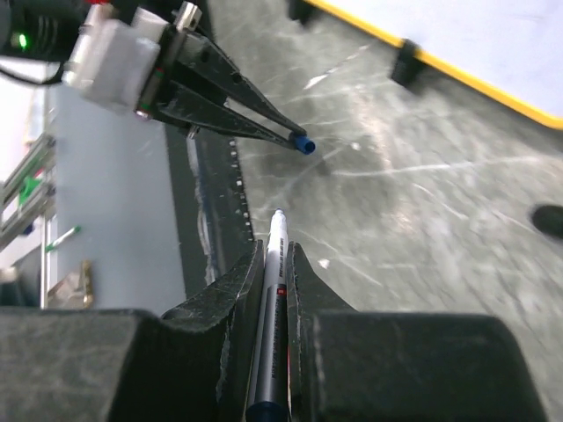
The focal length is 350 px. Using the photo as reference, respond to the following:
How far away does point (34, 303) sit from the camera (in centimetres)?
73.9

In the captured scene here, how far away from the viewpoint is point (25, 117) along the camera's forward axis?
1252 millimetres

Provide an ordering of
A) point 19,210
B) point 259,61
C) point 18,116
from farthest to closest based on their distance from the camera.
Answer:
point 18,116
point 19,210
point 259,61

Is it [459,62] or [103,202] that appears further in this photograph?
[103,202]

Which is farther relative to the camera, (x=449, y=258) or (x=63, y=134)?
(x=63, y=134)

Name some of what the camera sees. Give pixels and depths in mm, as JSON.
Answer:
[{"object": "marker", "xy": [274, 294], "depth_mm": 119}]

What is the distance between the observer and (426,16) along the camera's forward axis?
238 millimetres

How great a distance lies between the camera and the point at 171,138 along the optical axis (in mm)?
475

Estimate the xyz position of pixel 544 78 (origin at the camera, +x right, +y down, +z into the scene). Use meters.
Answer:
(0.143, -0.073, 0.191)

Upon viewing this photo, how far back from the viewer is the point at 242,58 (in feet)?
1.361

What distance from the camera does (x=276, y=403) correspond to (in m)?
0.083

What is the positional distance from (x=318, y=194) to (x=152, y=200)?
0.885ft

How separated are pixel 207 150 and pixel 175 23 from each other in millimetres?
211

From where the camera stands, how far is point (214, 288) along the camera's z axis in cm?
9.6

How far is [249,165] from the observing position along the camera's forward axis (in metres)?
0.381

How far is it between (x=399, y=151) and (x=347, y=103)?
0.236ft

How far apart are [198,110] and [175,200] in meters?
0.227

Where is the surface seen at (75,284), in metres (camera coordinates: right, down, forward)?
(-0.357, 0.126, 0.573)
